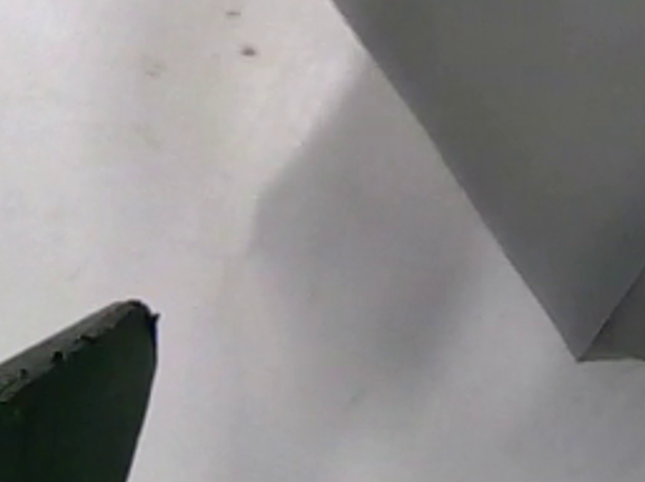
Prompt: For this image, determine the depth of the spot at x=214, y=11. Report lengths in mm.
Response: Looks like 165 mm.

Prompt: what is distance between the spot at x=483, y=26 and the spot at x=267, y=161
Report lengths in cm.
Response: approx 4.5 cm

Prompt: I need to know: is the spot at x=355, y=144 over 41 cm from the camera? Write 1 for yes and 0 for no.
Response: 0

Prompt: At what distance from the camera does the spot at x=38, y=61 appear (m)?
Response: About 0.182 m.

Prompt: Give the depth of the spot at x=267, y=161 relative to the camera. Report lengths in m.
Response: It's about 0.172 m away.

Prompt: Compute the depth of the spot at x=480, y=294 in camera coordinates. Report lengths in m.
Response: About 0.166 m from the camera.

